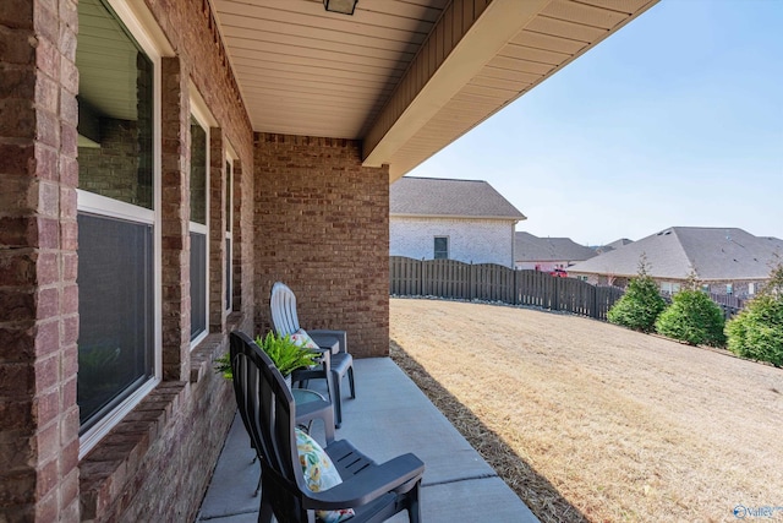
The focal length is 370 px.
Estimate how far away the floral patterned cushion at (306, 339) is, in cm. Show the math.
Opposite edges: (298, 329), (316, 349)
Real size ≈ 25.4 cm
Size in pixels = √((316 - 298)² + (349 - 329)²) = 27 px
Distance from the camera = focal length × real size / size in pixels = 370 × 25.4 / 27 = 348.1 cm
